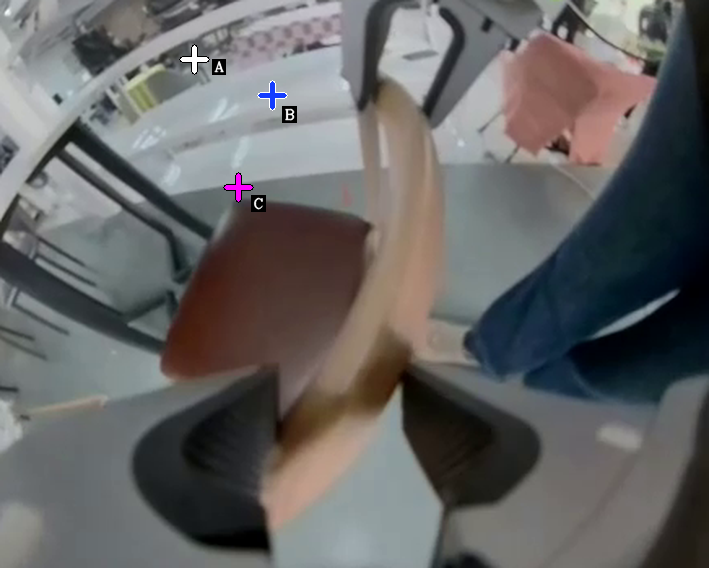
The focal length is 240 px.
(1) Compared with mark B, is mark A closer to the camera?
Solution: no
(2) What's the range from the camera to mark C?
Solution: 42.4 inches
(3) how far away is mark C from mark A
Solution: 193.6 inches
